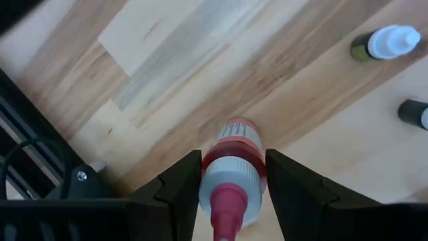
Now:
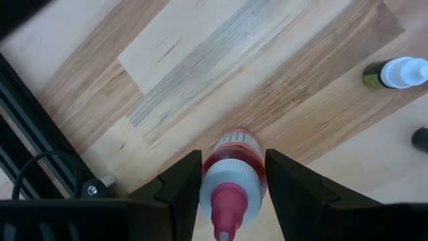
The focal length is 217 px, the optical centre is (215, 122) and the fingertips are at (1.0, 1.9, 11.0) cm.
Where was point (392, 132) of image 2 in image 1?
[379, 104]
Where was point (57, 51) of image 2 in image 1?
[33, 34]
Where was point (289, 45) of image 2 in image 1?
[276, 18]
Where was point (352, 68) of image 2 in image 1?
[339, 41]
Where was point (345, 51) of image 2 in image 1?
[332, 23]
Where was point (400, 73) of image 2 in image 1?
[387, 43]
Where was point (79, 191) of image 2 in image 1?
[69, 177]
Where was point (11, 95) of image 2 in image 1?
out of view
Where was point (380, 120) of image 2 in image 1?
[368, 93]
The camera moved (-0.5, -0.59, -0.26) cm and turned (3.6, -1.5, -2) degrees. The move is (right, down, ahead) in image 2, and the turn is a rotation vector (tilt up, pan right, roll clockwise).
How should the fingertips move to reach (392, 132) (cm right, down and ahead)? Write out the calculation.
Same point in image 1: (379, 104)
Lens distortion: small
Corrected for the turn = (379, 104) rotated by (-3.6, 1.5, 2) degrees = (388, 123)
Disparity in y = 123 − 132 = -9 px, too small to triangulate
Estimated depth ≈ 15.9 cm
Right of the camera = (x − centre x) × depth / focal length = (392 − 215) × 15.9 / 217 = 13.0 cm
Down from the camera = (y − centre y) × depth / focal length = (132 − 122) × 15.9 / 217 = 0.7 cm
Offset = (right, down, depth) − fingertips = (13.0, 0.7, 15.9) − (1.0, 1.9, 11.0) = (12.0, -1.2, 4.9) cm
Is that point where the fingertips would close? no
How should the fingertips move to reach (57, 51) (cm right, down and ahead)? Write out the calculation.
Same point in image 1: (33, 34)
Lens distortion: small
Corrected for the turn = (33, 34) rotated by (-3.6, 1.5, 2) degrees = (49, 45)
Disparity in x = 49 − 57 = -8 px, too small to triangulate
Estimated depth ≈ 21.5 cm
Right of the camera ≈ -15.9 cm
Down from the camera ≈ -7.1 cm
Offset = (right, down, depth) − fingertips = (-15.9, -7.1, 21.5) − (1.0, 1.9, 11.0) = (-16.9, -9.0, 10.5) cm
Is that point where the fingertips would close? no
